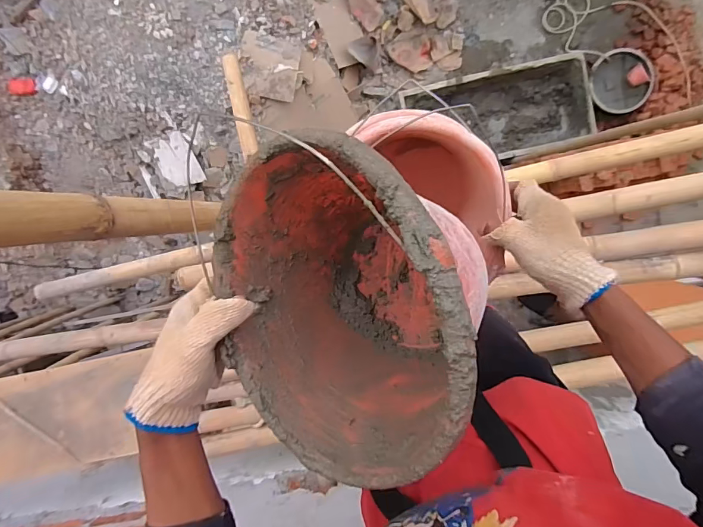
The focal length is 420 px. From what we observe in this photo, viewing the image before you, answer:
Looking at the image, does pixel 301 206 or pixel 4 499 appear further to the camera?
pixel 4 499

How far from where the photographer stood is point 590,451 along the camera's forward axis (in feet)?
1.477

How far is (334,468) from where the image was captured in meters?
0.321

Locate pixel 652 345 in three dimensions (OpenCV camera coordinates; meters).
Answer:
(0.256, 0.070, 0.364)

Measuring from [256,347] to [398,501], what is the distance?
0.788ft

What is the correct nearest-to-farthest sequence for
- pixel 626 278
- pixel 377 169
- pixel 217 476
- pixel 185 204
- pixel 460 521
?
pixel 377 169 → pixel 460 521 → pixel 185 204 → pixel 626 278 → pixel 217 476

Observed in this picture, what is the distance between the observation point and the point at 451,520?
0.989ft

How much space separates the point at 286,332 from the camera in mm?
398

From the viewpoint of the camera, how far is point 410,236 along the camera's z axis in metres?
0.245

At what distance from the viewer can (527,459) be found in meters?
0.427

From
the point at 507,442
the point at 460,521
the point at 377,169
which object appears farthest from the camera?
the point at 507,442

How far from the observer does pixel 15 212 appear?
409mm

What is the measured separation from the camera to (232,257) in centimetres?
36.9

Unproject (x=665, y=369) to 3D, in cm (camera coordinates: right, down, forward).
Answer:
(26.3, 8.9, 36.0)

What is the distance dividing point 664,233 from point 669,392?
105.1 centimetres

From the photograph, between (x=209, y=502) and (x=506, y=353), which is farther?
(x=506, y=353)

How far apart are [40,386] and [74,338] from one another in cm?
20.7

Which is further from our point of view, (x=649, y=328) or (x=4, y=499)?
(x=4, y=499)

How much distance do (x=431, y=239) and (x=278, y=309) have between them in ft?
0.668

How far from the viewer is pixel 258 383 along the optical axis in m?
0.358

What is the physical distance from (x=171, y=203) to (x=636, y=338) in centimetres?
61.4

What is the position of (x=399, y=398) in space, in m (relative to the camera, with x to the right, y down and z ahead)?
(0.043, 0.123, 0.384)

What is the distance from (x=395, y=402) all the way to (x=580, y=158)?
111.8 cm
